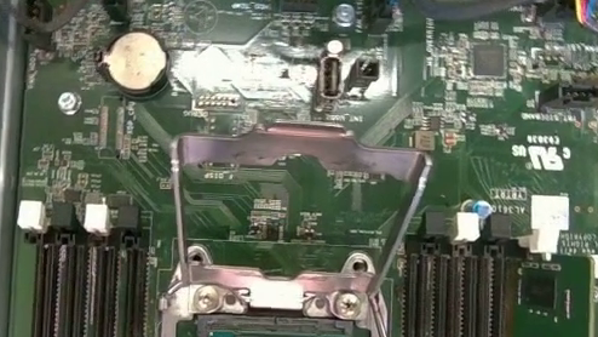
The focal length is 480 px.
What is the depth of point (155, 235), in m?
0.164
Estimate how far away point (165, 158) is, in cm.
16.5
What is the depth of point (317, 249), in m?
0.164
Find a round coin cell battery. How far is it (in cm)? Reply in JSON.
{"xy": [133, 63], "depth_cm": 16.1}
